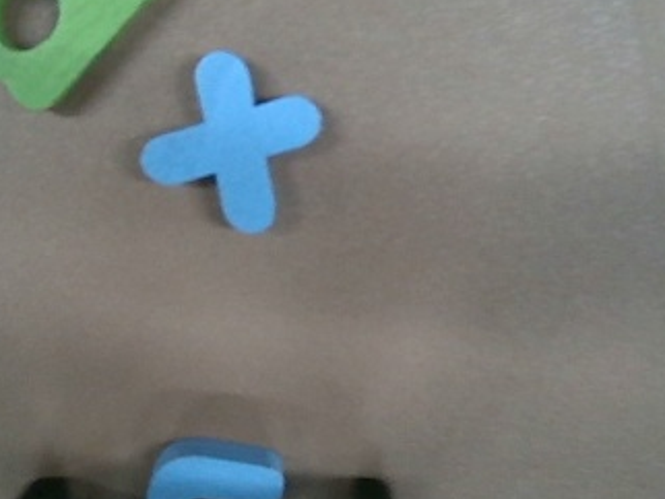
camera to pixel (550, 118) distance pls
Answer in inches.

Roughly 5.5 in.

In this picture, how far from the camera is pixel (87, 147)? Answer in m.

It's roughly 0.132 m from the lens.

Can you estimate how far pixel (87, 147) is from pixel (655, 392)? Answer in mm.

It's about 111 mm.

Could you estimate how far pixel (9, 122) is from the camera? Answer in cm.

13.0 cm from the camera.

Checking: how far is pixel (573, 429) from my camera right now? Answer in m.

The depth is 0.152 m.

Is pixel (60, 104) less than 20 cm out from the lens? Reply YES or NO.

YES

